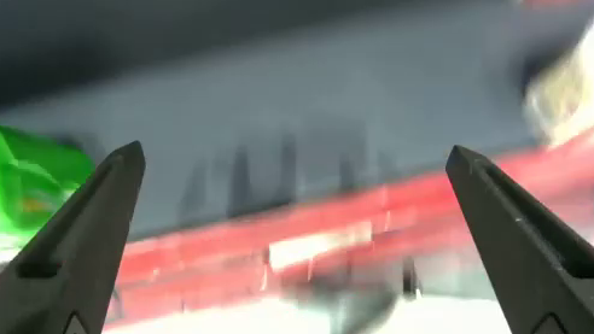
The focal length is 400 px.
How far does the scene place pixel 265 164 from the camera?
0.970 feet

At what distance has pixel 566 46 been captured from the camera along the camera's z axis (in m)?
0.32

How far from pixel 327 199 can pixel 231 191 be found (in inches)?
2.81

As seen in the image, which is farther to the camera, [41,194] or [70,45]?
[70,45]

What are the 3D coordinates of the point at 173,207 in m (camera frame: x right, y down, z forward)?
(-0.093, 0.031, 0.288)

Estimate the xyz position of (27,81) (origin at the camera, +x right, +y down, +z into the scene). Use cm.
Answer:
(-23.5, -7.5, 32.4)

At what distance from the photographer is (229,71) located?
0.32 metres

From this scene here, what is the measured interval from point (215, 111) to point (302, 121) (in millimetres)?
69

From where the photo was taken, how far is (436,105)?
307 millimetres

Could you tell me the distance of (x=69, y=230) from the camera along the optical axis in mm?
88

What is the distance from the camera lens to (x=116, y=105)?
314mm

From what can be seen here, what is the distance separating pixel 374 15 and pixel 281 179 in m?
0.16

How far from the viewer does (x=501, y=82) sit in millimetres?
311

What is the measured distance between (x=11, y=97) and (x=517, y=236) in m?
0.38

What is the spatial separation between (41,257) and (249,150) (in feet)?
0.73

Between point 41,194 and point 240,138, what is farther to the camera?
point 240,138

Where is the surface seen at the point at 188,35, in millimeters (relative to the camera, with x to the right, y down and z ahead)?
(-92, -111, 329)

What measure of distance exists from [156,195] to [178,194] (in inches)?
0.67

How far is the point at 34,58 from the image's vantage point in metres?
0.33

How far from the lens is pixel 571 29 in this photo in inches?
12.61

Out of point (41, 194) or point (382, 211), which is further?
point (382, 211)
